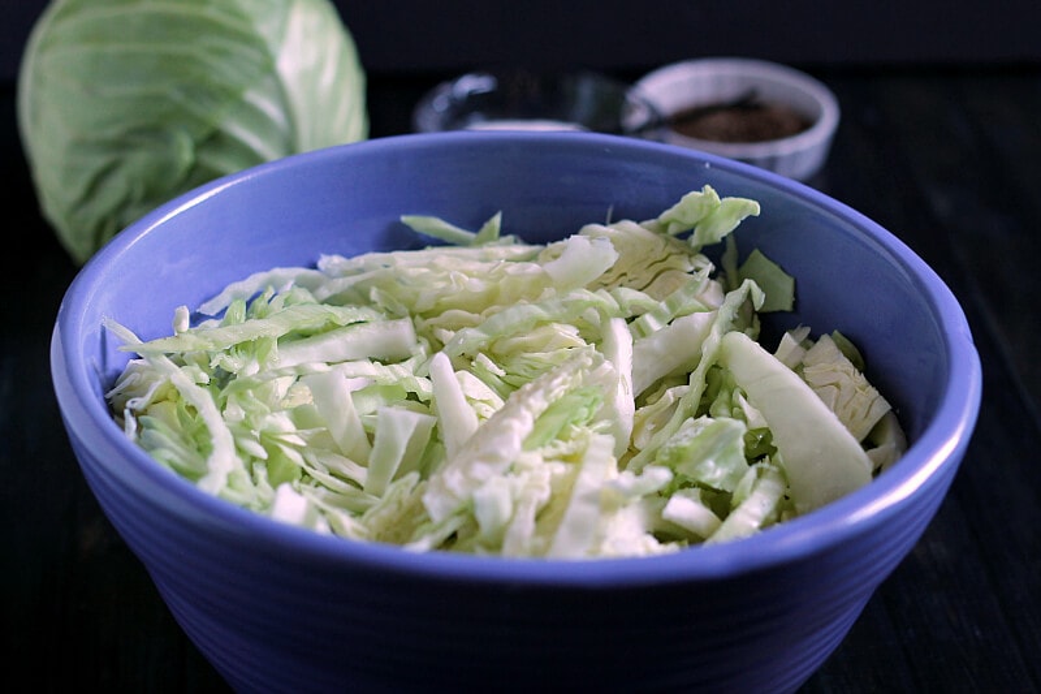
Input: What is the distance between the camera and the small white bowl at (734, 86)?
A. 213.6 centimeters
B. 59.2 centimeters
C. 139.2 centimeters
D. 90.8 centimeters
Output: D
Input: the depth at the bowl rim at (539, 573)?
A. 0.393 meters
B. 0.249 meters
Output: A
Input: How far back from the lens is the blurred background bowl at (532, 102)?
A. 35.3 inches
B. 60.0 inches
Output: A
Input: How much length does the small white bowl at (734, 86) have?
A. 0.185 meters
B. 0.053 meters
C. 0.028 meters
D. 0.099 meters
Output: D
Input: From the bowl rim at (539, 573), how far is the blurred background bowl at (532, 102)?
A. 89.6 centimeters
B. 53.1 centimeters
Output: B
